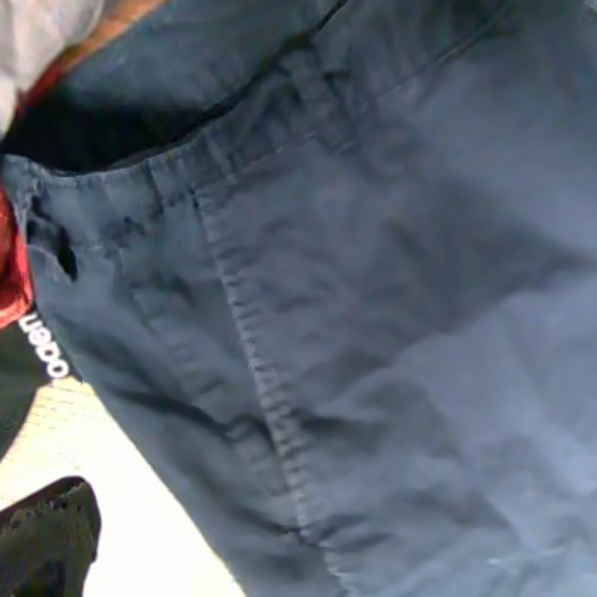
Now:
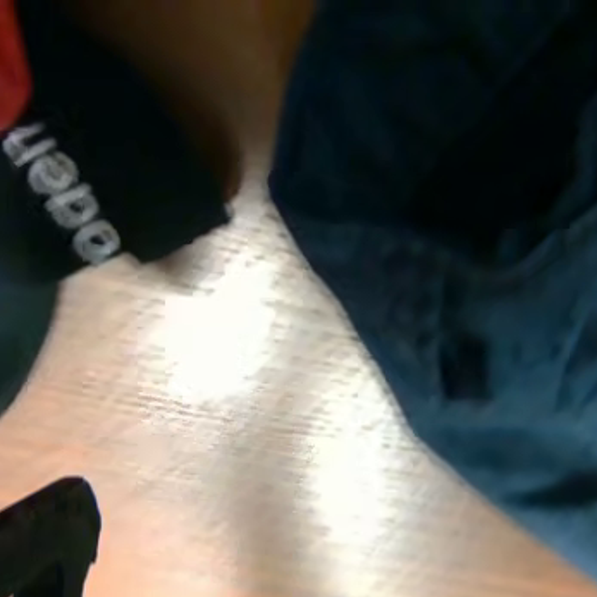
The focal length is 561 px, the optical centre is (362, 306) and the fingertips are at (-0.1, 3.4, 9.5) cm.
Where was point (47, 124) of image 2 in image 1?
[38, 315]
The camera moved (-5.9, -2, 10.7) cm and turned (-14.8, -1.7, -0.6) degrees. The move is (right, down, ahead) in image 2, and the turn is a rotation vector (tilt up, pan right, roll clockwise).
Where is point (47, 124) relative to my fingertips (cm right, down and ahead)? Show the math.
In image 1: (38, 315)
Lens distortion: small
Without the rotation = (38, 315) rotated by (14.8, 1.7, 0.6) degrees = (51, 165)
Shift in y = 165 - 124 = 41 px
Pixels from centre = 165 - 306 = -141 px
Depth = (focal length · move down - pixels from centre · move ahead) / shift = (561 · (-2) - (-141) · 10.7) / 41 = (-1122 - (-1508.7)) / 41 = 386.7 / 41 = 9.4 cm
Right of the camera = (x - centre x) · depth / focal length = (47 - 362) · 9.4 / 561 = -5.3 cm
Down from the camera = (y - centre y) · depth / focal length = (124 - 306) · 9.4 / 561 = -3.0 cm
Offset = (right, down, depth) - fingertips = (-5.3, -3.0, 9.4) - (-0.1, 3.4, 9.5) = (-5.2, -6.4, -0.1) cm
Between the fingers? no
